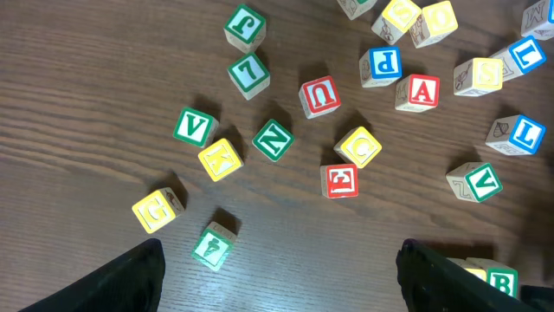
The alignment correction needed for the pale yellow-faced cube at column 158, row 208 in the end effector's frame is 0.108 m to the left and 0.082 m down.
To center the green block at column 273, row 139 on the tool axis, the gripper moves 0.004 m to the left and 0.028 m down.
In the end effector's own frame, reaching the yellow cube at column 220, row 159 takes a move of 0.053 m to the left, 0.044 m down and 0.159 m forward.
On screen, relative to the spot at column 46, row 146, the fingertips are lower.
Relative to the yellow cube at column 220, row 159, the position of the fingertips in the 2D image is lower.
